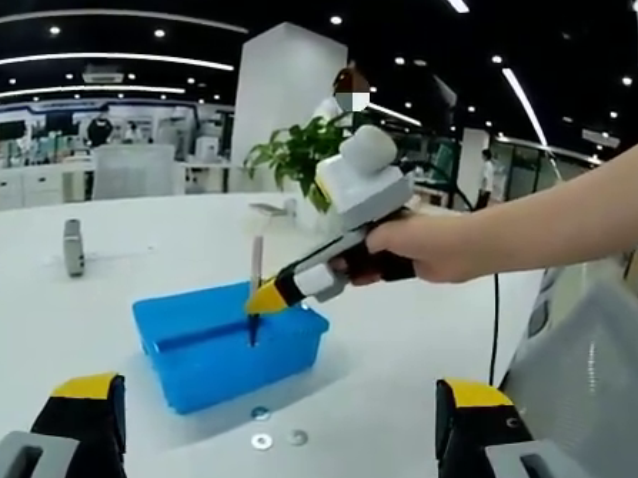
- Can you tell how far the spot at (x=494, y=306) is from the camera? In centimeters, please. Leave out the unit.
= 49.1
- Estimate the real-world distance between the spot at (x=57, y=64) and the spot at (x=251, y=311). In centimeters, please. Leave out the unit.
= 545.5
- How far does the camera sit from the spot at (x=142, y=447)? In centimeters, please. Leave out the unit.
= 15.9
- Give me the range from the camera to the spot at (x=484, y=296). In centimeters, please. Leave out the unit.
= 53.0
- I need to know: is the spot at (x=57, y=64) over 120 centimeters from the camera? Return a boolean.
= true
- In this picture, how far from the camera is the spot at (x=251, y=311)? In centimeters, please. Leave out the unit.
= 27.8
